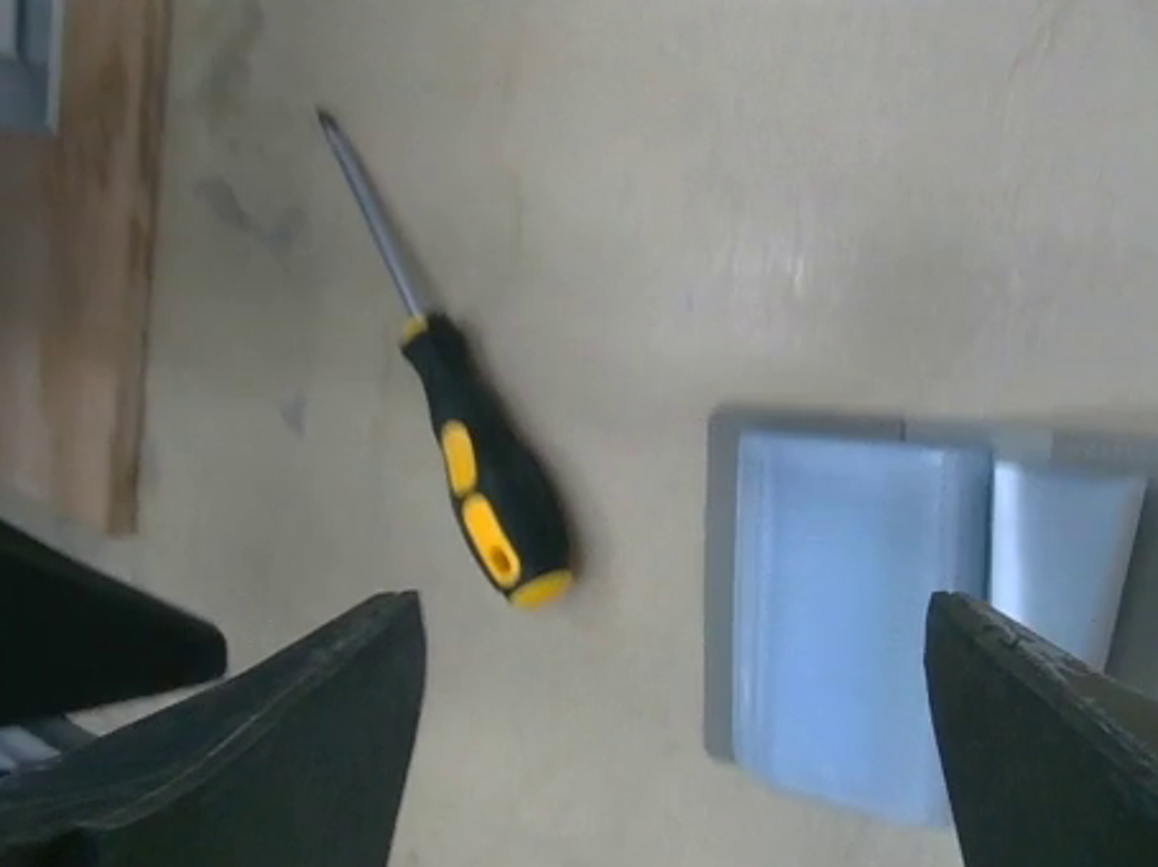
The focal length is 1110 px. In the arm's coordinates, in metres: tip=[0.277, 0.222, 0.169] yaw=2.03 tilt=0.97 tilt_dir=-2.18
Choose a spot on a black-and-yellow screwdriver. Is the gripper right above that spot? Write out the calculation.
Black-and-yellow screwdriver: pixel (508, 513)
Going straight down, the gripper lands at: (1018, 540)
Error right in the picture ≈ -0.150 m
Error up in the picture ≈ 0.001 m
Picture right, in the arm's axes = (cos(yaw), sin(yaw)) = (cos(2.03), sin(2.03)) = (-0.443, 0.896)
Picture up, in the arm's axes = (-sin(yaw), cos(yaw)) = (-0.896, -0.443)
Move = error right × picture right + error up × picture up = -0.150 × (-0.443, 0.896) + 0.001 × (-0.896, -0.443) = (0.066, -0.135) m
New position = tip + move = (0.277, 0.222) + (0.066, -0.135) = (0.343, 0.087) m
Distance to move = √(0.066² + (-0.135)²) = 0.150 m
Lined up (within 0.02 m)? 0.150 ≥ 0.02, so no
